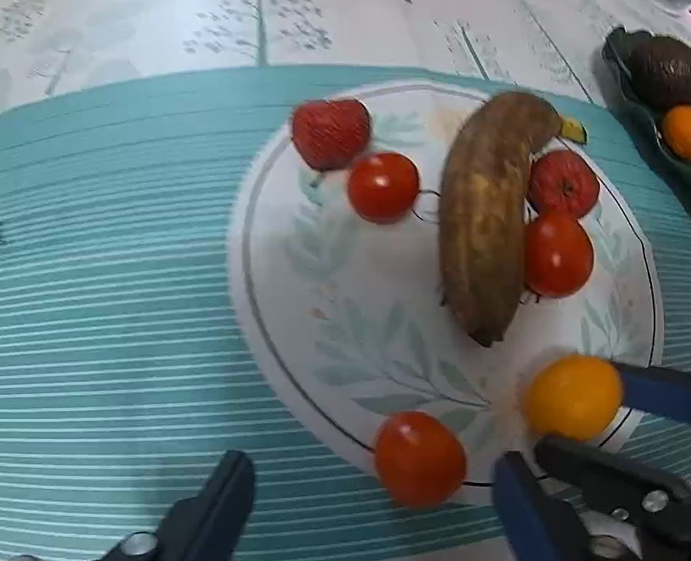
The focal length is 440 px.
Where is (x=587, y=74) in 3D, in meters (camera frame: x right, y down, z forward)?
(0.171, -0.159, 0.259)

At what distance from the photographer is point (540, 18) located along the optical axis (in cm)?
29.0

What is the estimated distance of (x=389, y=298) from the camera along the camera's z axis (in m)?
0.159

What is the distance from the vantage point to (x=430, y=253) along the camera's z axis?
0.170 meters

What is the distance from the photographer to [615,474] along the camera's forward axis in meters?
0.101

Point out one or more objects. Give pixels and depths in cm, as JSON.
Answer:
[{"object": "strawberry", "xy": [331, 131], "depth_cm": 16.3}, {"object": "small red apple", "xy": [563, 183], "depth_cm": 16.8}, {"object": "tomato", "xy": [419, 457], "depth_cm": 11.3}, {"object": "citrus", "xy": [573, 396], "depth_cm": 12.4}, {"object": "brown banana", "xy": [489, 215], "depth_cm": 14.5}, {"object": "avocado", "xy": [665, 69], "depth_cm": 21.3}]

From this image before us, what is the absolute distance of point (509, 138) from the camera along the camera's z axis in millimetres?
161

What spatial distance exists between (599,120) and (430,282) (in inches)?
7.16

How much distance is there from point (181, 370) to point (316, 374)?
0.047 metres

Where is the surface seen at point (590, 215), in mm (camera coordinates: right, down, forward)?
(122, -36, 194)

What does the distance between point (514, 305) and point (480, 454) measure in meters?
0.053

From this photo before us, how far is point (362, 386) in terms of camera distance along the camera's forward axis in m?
0.144

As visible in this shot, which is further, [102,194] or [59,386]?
[102,194]

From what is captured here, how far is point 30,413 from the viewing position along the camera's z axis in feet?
0.408

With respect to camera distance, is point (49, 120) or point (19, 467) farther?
point (49, 120)

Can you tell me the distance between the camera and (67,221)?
16.0 centimetres

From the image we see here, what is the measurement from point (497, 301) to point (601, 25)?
37.0 centimetres

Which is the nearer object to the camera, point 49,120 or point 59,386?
point 59,386
